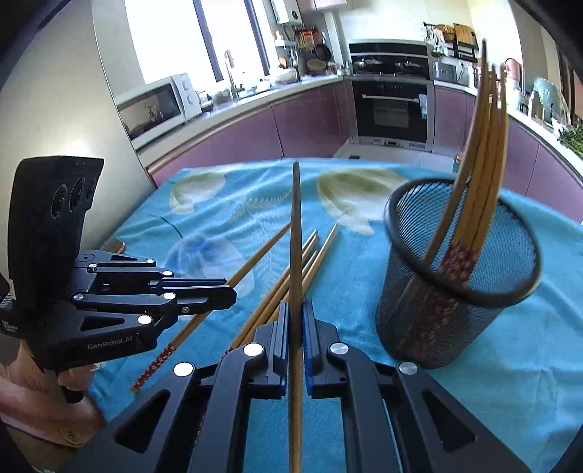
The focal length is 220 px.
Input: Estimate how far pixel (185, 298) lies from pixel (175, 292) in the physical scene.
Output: 0.8 cm.
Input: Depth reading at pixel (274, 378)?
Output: 6.8 cm.
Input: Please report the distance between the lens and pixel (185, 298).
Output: 13.2 cm.
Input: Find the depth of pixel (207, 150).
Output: 70.7 cm.
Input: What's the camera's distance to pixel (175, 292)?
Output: 12.9 cm.
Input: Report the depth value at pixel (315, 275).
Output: 20.0 cm.
